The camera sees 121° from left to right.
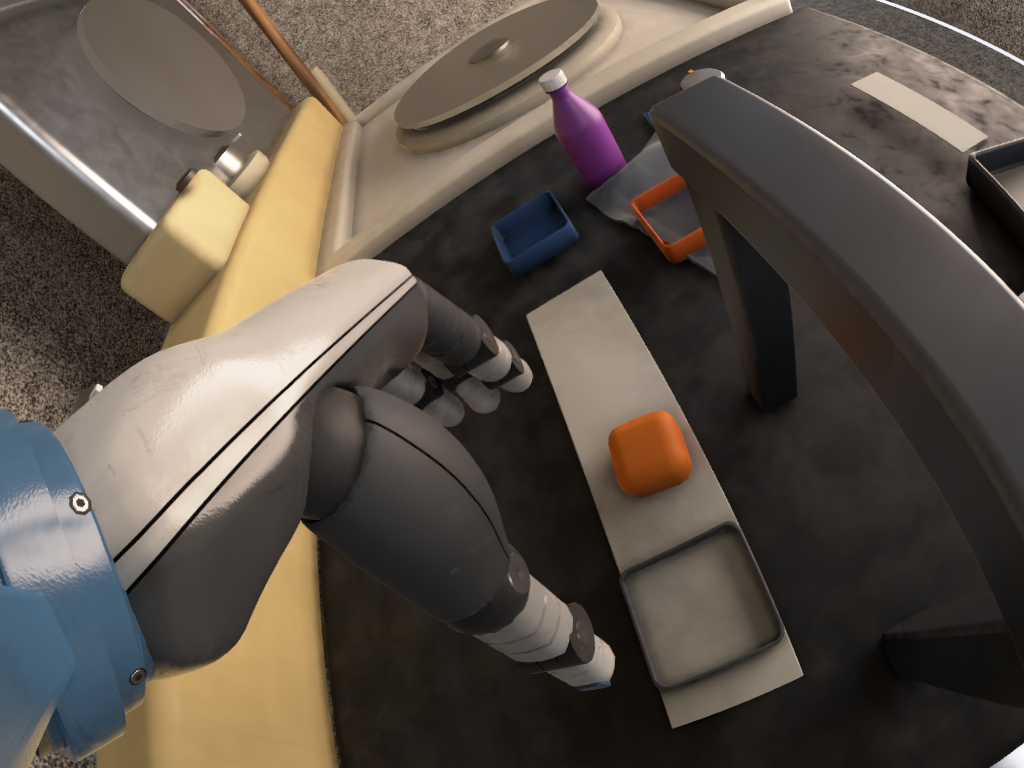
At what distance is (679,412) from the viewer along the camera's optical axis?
397mm

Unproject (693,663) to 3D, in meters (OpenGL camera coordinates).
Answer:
(0.130, -0.200, -0.292)

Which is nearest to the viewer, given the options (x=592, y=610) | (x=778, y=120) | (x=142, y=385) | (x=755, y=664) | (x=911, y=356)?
(x=142, y=385)

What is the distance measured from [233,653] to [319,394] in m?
0.458

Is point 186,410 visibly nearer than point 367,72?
Yes

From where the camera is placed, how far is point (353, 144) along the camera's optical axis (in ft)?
4.381

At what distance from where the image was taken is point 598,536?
15.92 inches

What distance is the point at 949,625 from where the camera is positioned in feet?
0.413

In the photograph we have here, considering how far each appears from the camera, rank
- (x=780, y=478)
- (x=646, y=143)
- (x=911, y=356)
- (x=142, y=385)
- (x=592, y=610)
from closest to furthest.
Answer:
(x=142, y=385) → (x=911, y=356) → (x=780, y=478) → (x=592, y=610) → (x=646, y=143)

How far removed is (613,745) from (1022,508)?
1.161 ft

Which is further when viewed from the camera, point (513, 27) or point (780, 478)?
point (513, 27)

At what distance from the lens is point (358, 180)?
119.2 centimetres

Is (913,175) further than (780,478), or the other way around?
(913,175)

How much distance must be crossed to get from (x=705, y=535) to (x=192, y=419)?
0.340 m

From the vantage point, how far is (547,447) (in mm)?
478

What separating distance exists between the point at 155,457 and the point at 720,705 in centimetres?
35.6

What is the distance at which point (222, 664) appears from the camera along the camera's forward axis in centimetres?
36.3

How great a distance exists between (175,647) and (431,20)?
299.2 cm

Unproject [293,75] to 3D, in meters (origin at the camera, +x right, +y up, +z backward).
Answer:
(-1.251, 1.767, -2.204)

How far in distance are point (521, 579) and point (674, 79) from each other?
2.773ft

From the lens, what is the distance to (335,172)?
1230 mm

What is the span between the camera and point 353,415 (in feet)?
0.335

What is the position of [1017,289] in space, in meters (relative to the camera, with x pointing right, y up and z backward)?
(0.471, 0.088, -0.271)
